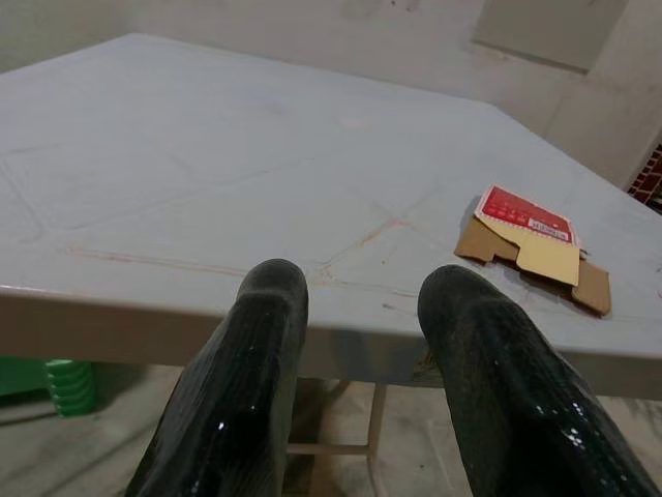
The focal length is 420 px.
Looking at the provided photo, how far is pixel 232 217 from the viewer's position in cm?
27.7

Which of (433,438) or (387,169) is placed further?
(433,438)

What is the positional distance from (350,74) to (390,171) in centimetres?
57.0

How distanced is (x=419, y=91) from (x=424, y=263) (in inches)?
28.73

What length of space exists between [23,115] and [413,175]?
355 mm

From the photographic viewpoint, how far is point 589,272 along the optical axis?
305 millimetres

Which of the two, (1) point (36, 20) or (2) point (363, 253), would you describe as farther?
(1) point (36, 20)

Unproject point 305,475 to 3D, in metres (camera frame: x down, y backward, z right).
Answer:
(0.488, -0.886, -0.057)

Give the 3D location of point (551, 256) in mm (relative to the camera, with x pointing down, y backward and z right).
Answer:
(7, -306, 162)

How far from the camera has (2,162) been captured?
0.906ft

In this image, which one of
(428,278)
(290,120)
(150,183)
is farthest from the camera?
(290,120)

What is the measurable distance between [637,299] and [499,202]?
128 mm

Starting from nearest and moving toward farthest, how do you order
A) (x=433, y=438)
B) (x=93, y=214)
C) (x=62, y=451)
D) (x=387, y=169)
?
(x=93, y=214), (x=387, y=169), (x=62, y=451), (x=433, y=438)

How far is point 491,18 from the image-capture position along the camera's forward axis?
2.873 ft

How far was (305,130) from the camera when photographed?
0.480 metres

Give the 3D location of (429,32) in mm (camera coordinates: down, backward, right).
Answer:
(-457, -885, 208)

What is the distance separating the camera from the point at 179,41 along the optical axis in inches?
34.36

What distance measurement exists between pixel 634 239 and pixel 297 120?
387 mm

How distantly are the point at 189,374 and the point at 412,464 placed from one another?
1043 millimetres

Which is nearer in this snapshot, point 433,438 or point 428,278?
point 428,278

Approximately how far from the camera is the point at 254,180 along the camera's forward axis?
335 mm

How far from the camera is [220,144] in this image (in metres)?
0.388

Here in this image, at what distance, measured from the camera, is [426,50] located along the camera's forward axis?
2.954ft
